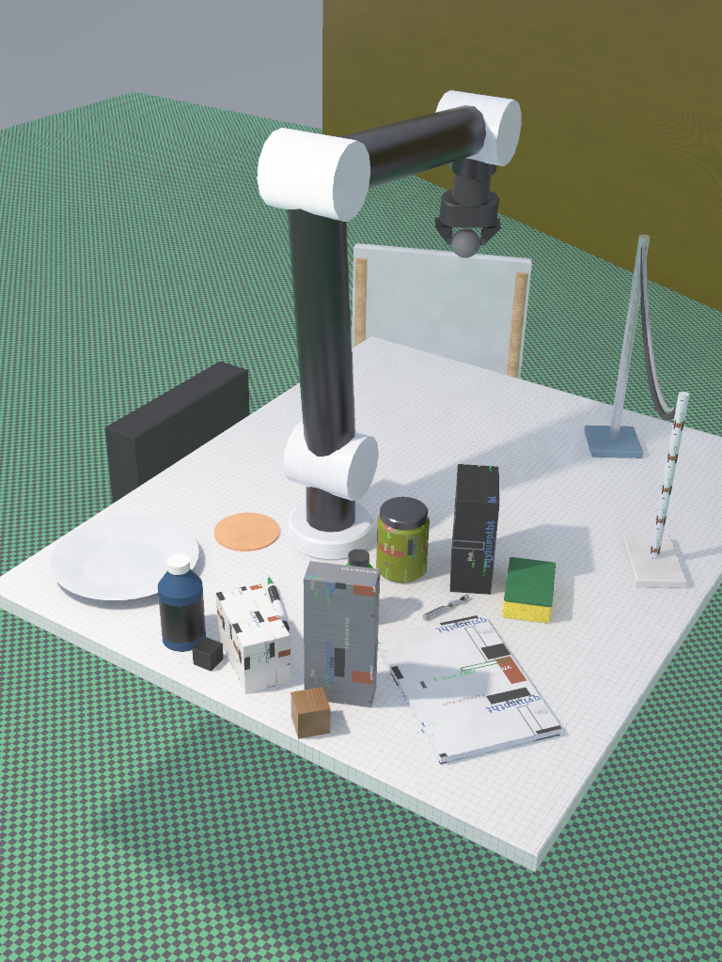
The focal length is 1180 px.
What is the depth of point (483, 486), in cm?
170.7
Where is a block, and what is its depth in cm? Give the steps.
Location: (208, 654)
Edges: (193, 648), (222, 659)
Span in the image = sqrt((222 - 193)^2 + (659 - 648)^2) = 31 px
Physical span ≈ 4.3 cm
Distance = focal length * physical span / span in the image = 1180 * 4.3 / 31 = 163.7 cm
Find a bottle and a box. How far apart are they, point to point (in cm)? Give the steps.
Bottle: pixel (180, 605), depth ≈ 158.9 cm
Box: pixel (475, 529), depth ≈ 169.6 cm
Difference in the image plane ≈ 41.9 cm
Depth difference = 169.6 - 158.9 = 10.7 cm
Distance = sqrt(difference in the image plane^2 + depth difference^2) = sqrt(41.9^2 + 10.7^2) = 43.2 cm
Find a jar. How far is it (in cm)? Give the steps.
Location: (402, 539)
Edges: (401, 582), (404, 497)
Span in the image = sqrt((404 - 401)^2 + (582 - 497)^2) = 85 px
Physical span ≈ 12.7 cm
Distance = focal length * physical span / span in the image = 1180 * 12.7 / 85 = 176.3 cm
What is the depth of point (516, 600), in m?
1.687
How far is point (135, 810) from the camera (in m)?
2.397
